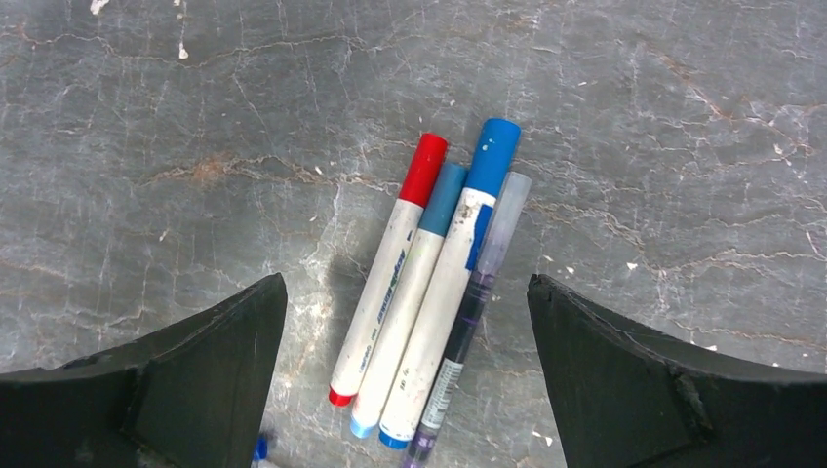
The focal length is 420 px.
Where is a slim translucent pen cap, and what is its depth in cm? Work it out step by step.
Pixel: (518, 182)
Opposite edges: (485, 274), (520, 173)
Apparent size = √((520 − 485)² + (274 − 173)²) = 107 px
Real size ≈ 4.3 cm
Distance = focal length × real size / apparent size = 420 × 4.3 / 107 = 16.9 cm
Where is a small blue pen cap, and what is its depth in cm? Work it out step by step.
Pixel: (435, 221)
Opposite edges: (431, 232), (455, 163)
Apparent size = √((455 − 431)² + (232 − 163)²) = 73 px
Real size ≈ 3.1 cm
Distance = focal length × real size / apparent size = 420 × 3.1 / 73 = 17.8 cm
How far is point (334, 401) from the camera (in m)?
0.179
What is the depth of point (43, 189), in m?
0.198
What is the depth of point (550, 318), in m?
0.125
